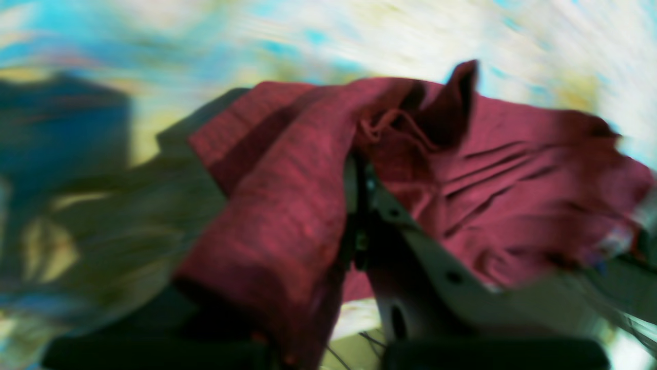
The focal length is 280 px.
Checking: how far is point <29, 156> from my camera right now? about 0.091 metres
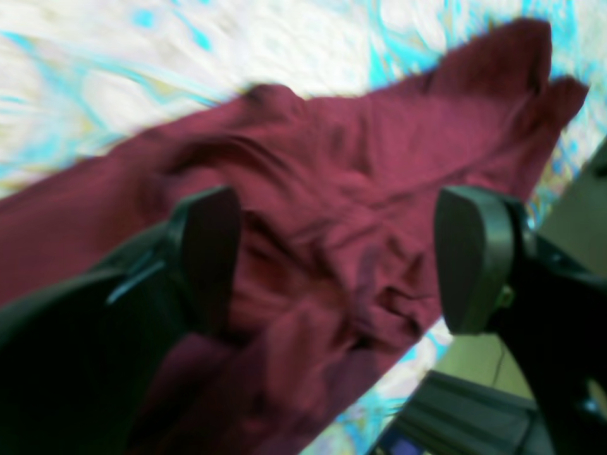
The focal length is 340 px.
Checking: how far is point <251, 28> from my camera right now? about 0.240 metres
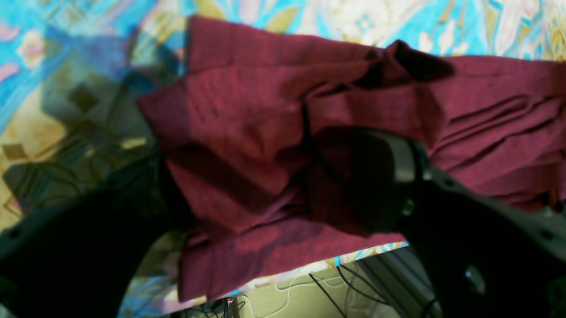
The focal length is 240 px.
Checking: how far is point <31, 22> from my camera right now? about 0.076 metres
